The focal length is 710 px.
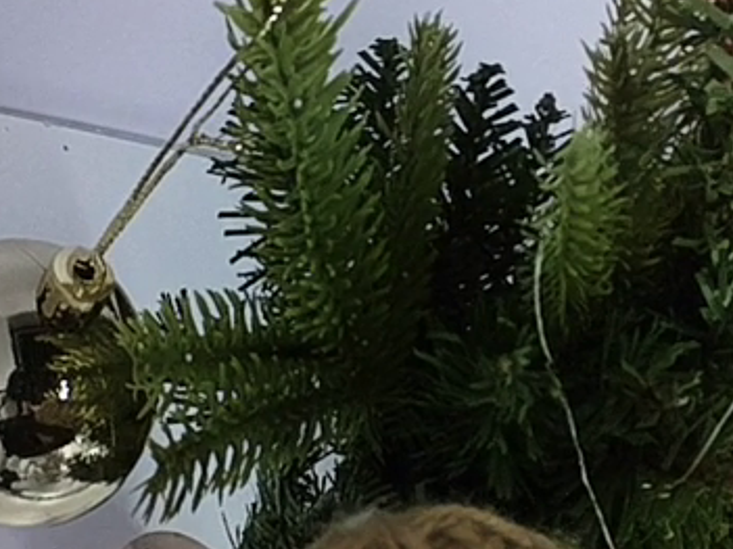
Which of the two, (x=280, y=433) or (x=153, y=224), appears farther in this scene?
(x=153, y=224)

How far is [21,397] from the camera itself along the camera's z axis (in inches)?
4.51

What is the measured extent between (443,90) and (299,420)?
0.236 feet

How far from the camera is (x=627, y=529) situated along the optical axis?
10.9cm

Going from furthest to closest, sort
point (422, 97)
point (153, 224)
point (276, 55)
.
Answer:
point (153, 224), point (422, 97), point (276, 55)

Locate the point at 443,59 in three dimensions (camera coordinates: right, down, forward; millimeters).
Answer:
(16, -45, 145)

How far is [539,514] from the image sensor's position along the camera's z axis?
116 millimetres

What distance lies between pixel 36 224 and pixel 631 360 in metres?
0.421

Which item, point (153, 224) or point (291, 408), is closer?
point (291, 408)

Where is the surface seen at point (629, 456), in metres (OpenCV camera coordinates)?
(0.043, 0.030, 0.108)

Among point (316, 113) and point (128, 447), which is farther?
point (128, 447)

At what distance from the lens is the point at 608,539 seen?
110mm

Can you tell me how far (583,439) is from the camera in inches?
4.24

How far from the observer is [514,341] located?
10.9cm

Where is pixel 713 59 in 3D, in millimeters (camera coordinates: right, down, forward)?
(46, -29, 85)

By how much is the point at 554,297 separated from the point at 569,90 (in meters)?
0.739

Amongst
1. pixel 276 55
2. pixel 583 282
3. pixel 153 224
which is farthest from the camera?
pixel 153 224

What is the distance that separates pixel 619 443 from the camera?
0.108 m

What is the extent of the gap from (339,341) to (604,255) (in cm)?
5.1

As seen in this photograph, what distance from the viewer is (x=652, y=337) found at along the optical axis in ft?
0.360

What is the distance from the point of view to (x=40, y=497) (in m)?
0.119

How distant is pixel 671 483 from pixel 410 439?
5.9 cm

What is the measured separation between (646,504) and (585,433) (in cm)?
1.6
